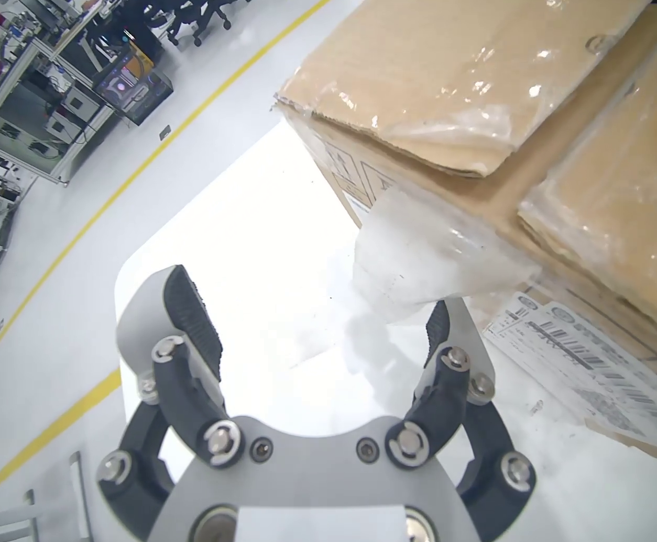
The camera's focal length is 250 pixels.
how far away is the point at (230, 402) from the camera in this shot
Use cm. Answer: It's 26.6 centimeters away.
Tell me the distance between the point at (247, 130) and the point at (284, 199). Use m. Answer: About 1.404 meters apart.
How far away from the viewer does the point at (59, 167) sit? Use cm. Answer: Around 231.1 centimeters.
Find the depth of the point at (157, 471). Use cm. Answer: 6.8 centimeters or so.
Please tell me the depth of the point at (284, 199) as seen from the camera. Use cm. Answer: 32.8 centimeters.
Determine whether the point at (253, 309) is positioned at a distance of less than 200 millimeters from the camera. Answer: No.
